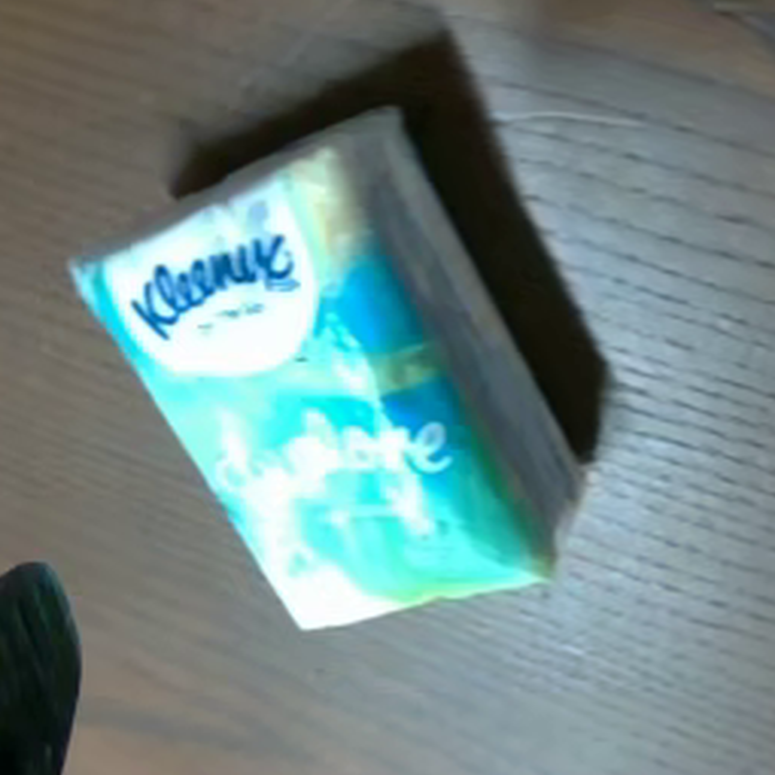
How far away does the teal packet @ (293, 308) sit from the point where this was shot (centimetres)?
Roughly 13.5 centimetres from the viewpoint.
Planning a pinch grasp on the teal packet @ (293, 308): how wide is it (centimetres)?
Looks like 5.2 centimetres.
